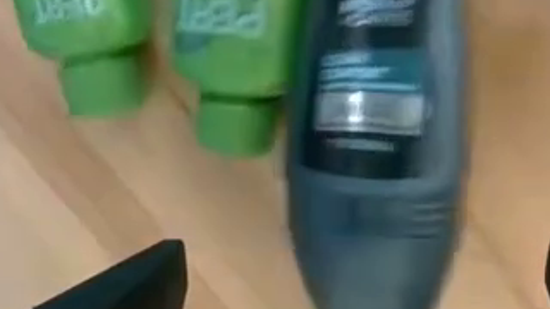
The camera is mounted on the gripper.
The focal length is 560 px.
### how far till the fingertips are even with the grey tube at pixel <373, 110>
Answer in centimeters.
2.9 centimeters

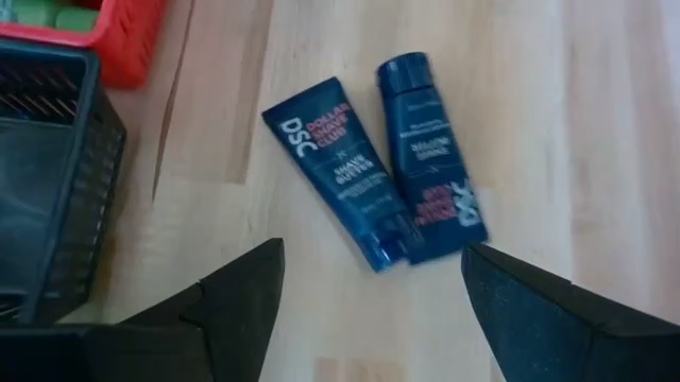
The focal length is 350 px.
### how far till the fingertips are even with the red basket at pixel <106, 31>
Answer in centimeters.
4.4 centimeters

